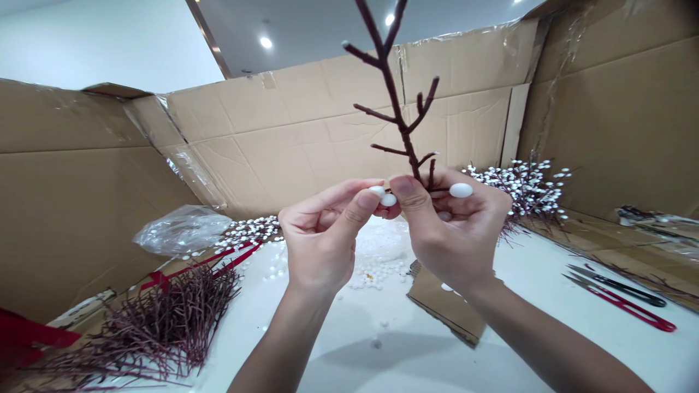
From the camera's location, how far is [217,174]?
24.87 inches

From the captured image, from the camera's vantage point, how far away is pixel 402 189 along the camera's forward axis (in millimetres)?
103

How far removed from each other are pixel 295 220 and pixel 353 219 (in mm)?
45

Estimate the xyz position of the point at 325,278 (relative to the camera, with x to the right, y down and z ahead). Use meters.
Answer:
(-0.019, 0.071, 0.112)

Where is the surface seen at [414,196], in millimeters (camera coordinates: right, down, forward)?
(34, 1, 104)

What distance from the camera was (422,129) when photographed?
0.563 metres

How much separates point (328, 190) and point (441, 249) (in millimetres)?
78

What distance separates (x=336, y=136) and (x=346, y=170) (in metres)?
0.151

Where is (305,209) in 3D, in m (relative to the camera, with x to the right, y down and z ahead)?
(-0.034, 0.014, 0.121)

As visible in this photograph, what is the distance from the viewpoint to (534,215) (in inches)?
18.94

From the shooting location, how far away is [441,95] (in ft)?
1.670

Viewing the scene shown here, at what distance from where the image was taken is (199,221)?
1.890ft

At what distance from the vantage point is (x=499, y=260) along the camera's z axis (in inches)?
14.02

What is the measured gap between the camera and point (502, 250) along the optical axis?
1.258ft

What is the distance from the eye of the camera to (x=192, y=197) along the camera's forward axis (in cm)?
67.0
